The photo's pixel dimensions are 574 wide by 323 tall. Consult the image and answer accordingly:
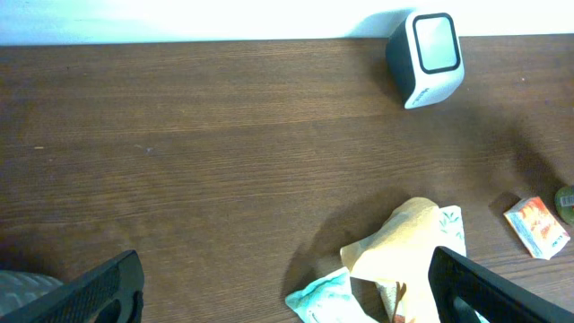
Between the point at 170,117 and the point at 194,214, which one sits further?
the point at 170,117

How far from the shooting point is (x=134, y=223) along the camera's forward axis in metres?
0.350

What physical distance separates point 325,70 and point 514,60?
0.390 m

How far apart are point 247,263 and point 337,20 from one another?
1.258 ft

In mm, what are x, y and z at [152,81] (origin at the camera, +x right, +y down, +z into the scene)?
(-193, -115, 411)

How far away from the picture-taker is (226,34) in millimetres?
445

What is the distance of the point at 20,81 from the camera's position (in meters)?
0.379

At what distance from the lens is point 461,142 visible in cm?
47.2

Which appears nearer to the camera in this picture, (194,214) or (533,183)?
(194,214)

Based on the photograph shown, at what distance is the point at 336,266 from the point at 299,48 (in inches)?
13.23

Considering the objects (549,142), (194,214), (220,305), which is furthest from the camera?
(549,142)

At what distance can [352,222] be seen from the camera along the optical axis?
397 millimetres

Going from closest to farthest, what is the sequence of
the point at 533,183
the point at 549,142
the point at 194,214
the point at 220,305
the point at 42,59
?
the point at 220,305, the point at 194,214, the point at 42,59, the point at 533,183, the point at 549,142

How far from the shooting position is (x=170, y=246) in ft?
1.144

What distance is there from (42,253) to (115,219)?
0.262 ft

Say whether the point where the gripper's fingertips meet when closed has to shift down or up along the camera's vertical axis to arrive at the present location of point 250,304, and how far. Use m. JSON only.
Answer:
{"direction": "down", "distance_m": 0.135}

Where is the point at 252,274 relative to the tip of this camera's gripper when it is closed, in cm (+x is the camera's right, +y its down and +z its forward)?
(-4.2, 10.4, 25.9)

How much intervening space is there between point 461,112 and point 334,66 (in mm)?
232

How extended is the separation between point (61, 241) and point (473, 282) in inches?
15.94

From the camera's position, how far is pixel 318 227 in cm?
38.7

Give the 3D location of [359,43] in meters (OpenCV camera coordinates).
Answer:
(0.122, -0.204, 0.498)

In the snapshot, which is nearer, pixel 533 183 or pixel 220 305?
pixel 220 305

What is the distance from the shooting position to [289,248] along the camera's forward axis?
37.2 cm

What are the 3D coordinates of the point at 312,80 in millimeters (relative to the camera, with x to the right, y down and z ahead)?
(39, -129, 458)

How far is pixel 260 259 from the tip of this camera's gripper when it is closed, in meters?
0.283

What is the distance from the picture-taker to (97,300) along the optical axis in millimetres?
74

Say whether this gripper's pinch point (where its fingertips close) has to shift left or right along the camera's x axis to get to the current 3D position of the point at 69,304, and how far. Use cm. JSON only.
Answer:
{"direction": "left", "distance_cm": 4.8}
